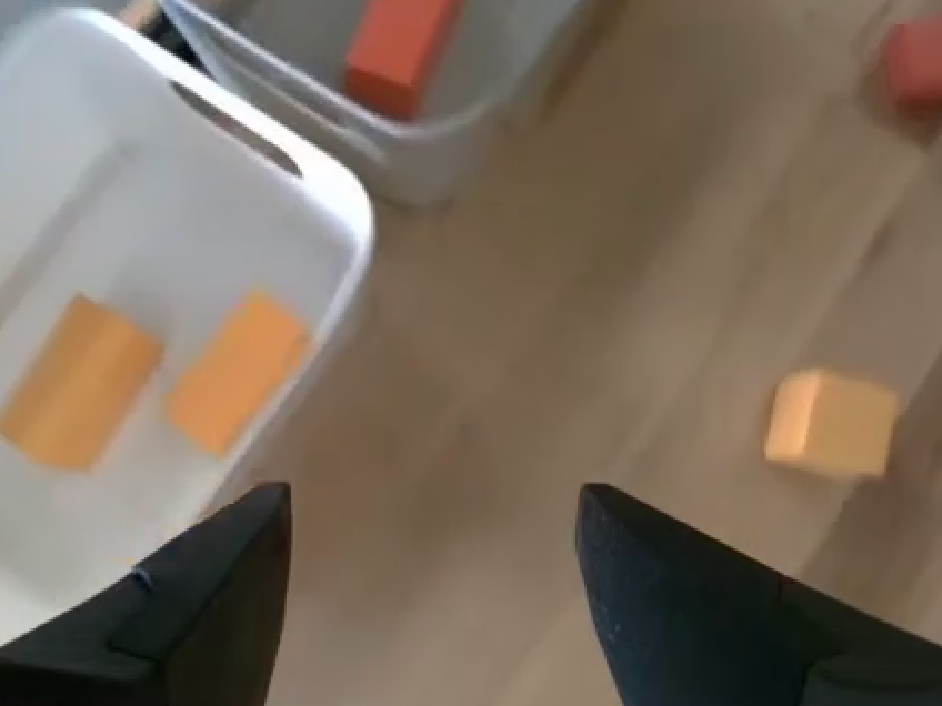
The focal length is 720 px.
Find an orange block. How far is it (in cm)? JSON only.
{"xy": [407, 23], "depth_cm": 27.3}
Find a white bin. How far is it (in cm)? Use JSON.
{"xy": [76, 189], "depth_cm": 29.2}
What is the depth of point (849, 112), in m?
0.287
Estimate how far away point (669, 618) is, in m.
0.079
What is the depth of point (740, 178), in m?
0.286
